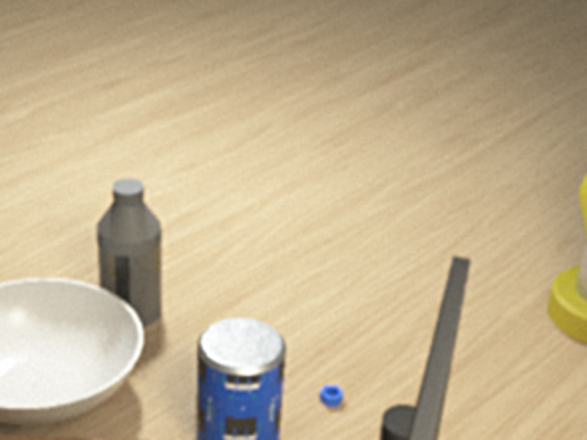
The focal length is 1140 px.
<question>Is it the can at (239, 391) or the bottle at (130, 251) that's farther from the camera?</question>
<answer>the bottle</answer>
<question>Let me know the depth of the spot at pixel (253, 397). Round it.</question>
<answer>93 cm</answer>
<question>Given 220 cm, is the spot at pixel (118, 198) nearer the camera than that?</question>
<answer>yes</answer>
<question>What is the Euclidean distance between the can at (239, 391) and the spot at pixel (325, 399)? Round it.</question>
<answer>14 cm</answer>
